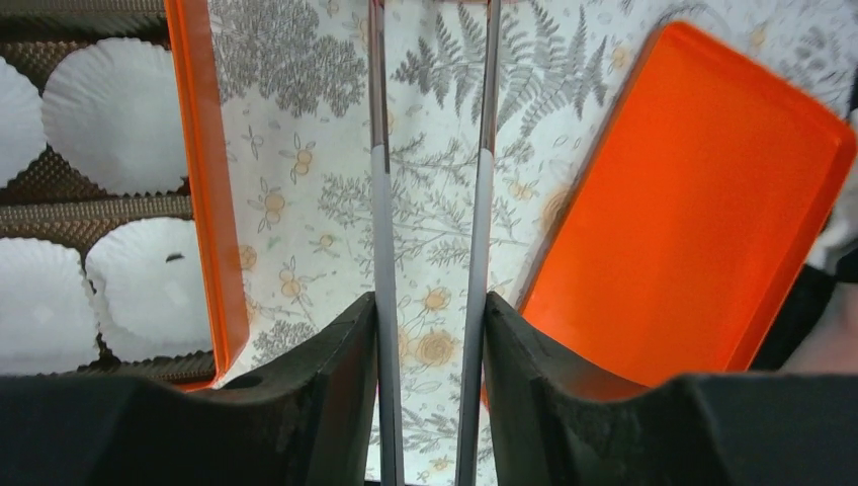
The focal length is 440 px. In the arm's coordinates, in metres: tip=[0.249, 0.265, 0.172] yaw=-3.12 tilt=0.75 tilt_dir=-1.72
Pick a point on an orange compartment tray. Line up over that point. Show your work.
Orange compartment tray: at (704, 197)
Where the gripper would land: (396, 242)
Gap right in the picture ≈ 0.246 m
Gap up in the picture ≈ 0.031 m
Picture right, in the arm's axes = (cos(yaw), sin(yaw)) = (cos(-3.12), sin(-3.12)) = (-1.000, -0.022)
Picture up, in the arm's axes = (-sin(yaw), cos(yaw)) = (0.022, -1.000)
Move = gap right * picture right + gap up * picture up = 0.246 * (-1.000, -0.022) + 0.031 * (0.022, -1.000) = (-0.245, -0.036) m
Target = tip + move = (0.249, 0.265) + (-0.245, -0.036) = (0.004, 0.229) m
Length of the move = sqrt((-0.245)^2 + (-0.036)^2) = 0.248 m
Lined up before the move (within 0.02 m)? 0.248 >= 0.02, so no
